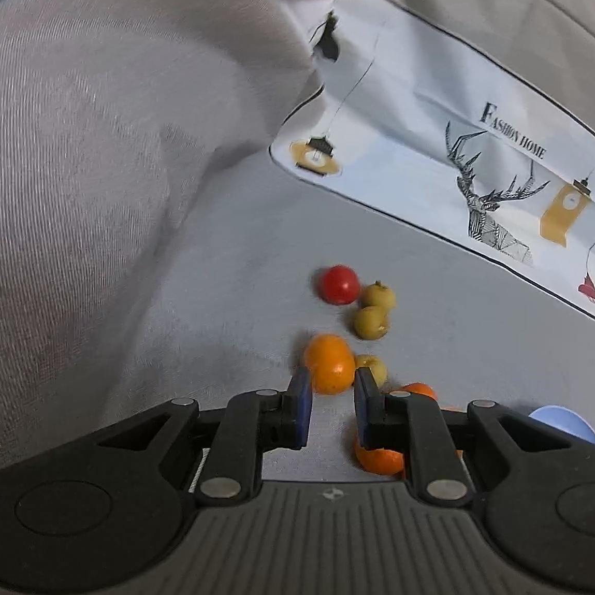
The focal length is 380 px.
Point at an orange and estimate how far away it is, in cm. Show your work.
Position in the image: (327, 356)
Opposite edges: (319, 334), (340, 392)
Apparent size = √((340 − 319)² + (392 − 334)²) = 62 px
Physical size ≈ 4.1 cm
Distance = focal length × physical size ÷ apparent size = 380 × 4.1 ÷ 62 = 25.1 cm
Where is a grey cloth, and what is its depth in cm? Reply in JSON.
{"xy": [88, 117], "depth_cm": 10.9}
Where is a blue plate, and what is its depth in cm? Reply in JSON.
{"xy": [563, 419], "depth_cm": 32.6}
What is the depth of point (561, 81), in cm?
41.0
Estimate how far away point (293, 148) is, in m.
0.41
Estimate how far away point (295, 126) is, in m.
0.39
